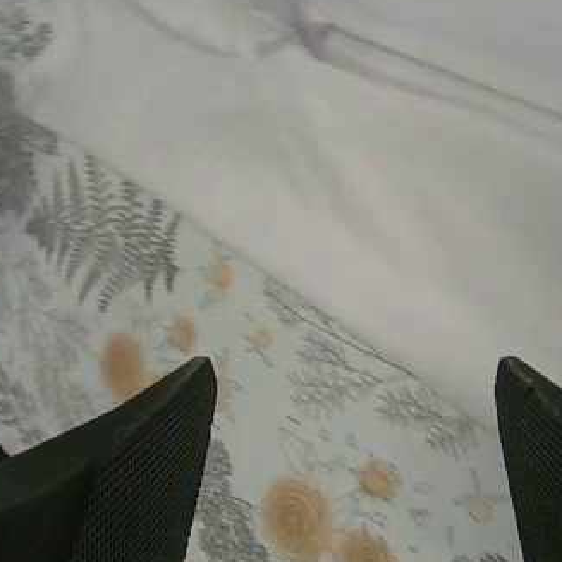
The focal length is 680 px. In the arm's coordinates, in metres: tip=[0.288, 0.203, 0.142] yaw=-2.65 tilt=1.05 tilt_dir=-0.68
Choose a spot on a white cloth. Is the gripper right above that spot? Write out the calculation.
White cloth: pixel (471, 227)
Where the gripper would land: (546, 352)
Gap right in the image ≈ -0.030 m
Gap up in the image ≈ 0.049 m
Image right, in the arm's axes = (cos(yaw), sin(yaw)) = (cos(-2.65), sin(-2.65)) = (-0.882, -0.472)
Image up, in the arm's axes = (-sin(yaw), cos(yaw)) = (0.472, -0.882)
Move = gap right × image right + gap up × image up = -0.030 × (-0.882, -0.472) + 0.049 × (0.472, -0.882) = (0.050, -0.029) m
Goal = tip + move = (0.288, 0.203) + (0.050, -0.029) = (0.338, 0.174) m
Distance to move = √(0.050² + (-0.029)²) = 0.058 m
Lined up (within 0.02 m)? 0.058 ≥ 0.02, so no
